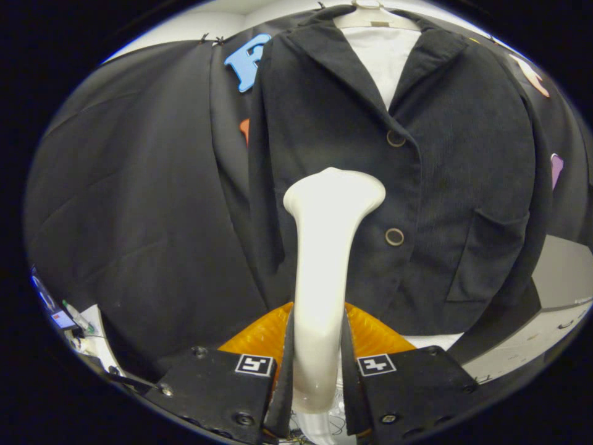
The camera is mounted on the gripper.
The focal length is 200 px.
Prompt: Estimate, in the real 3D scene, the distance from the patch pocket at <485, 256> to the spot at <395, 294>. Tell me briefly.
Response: Approximately 136 mm.

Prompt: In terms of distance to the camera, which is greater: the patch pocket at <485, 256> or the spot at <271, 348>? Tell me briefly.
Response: The patch pocket at <485, 256> is more distant.

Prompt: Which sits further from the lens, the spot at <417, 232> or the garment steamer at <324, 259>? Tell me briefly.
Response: The spot at <417, 232> is more distant.

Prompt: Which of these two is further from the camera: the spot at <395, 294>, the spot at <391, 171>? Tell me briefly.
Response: It would be the spot at <395, 294>.

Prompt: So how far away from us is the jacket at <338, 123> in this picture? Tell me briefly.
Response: 193 mm from the camera.

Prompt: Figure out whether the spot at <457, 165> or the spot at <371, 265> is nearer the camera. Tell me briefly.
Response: the spot at <457, 165>

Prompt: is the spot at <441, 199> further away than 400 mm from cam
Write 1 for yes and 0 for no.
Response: 0

